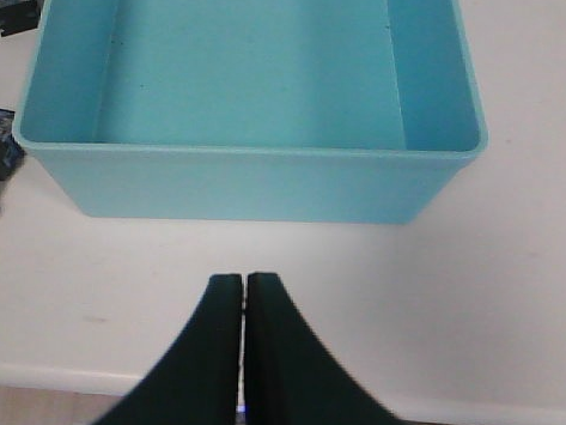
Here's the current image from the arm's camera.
What's the camera's distance to the box at (257,151)? Answer in a sentence.
I'd say 28.9cm.
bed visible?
no
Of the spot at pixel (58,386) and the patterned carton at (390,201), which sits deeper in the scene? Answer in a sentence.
I'd need a view that shows the patterned carton, and this one doesn't.
The spot at pixel (153,16) is how far from the camera? Answer in a sentence.
The depth is 44.7cm.
Report the depth value at the spot at pixel (565,231). Tell me briefly.
39.7cm or so.
